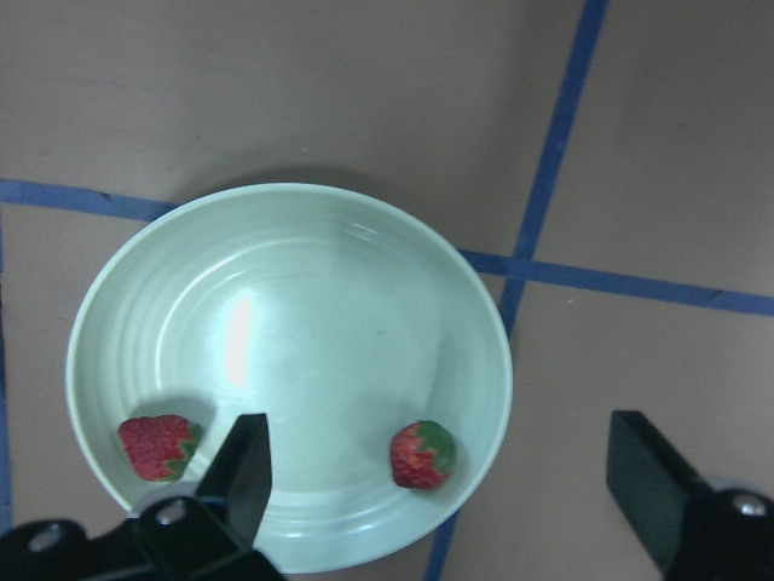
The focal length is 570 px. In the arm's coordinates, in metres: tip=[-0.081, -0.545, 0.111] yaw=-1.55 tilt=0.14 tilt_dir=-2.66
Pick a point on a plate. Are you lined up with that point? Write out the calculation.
Plate: pixel (307, 305)
Going straight down, the gripper lands at: (411, 297)
Offset right in the image ≈ -0.048 m
Offset up in the image ≈ -0.003 m
Image right, in the arm's axes = (cos(yaw), sin(yaw)) = (cos(-1.55), sin(-1.55)) = (0.021, -1.000)
Image up, in the arm's axes = (-sin(yaw), cos(yaw)) = (1.000, 0.021)
Move = offset right · image right + offset up · image up = -0.048 · (0.021, -1.000) + (-0.003) · (1.000, 0.021) = (-0.004, 0.048) m
Target = tip + move = (-0.081, -0.545) + (-0.004, 0.048) = (-0.085, -0.497) m
Distance to move = √((-0.004)² + 0.048²) = 0.048 m
Lined up (within 0.02 m)? 0.048 ≥ 0.02, so no
